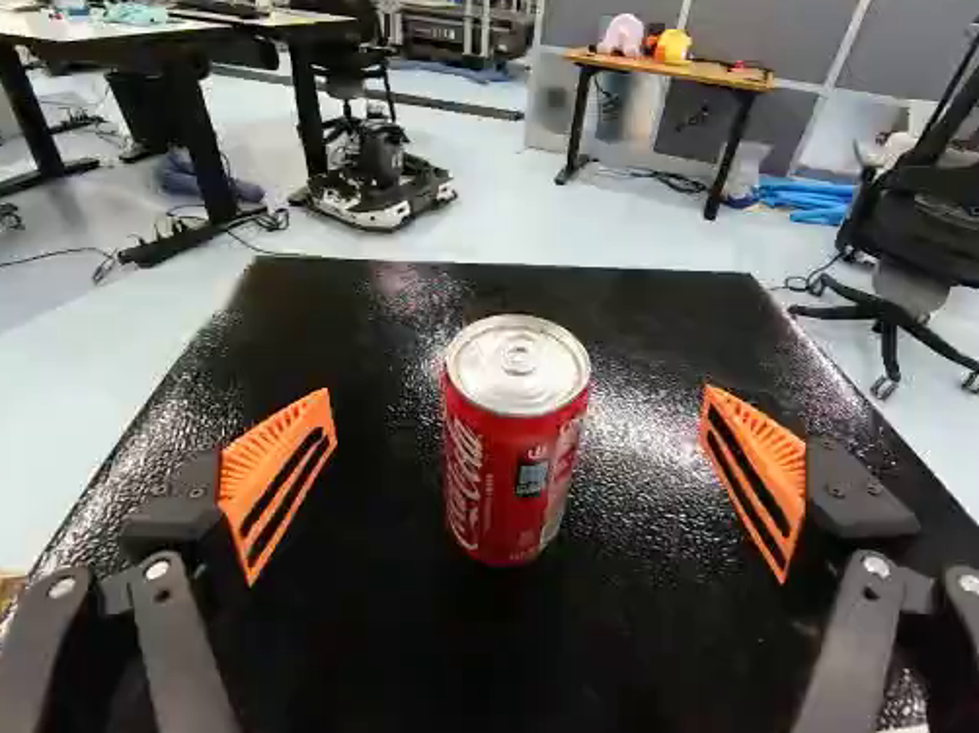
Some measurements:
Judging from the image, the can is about 11.3 centimetres long.
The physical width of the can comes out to 5.2 centimetres.
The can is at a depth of 17.5 centimetres.
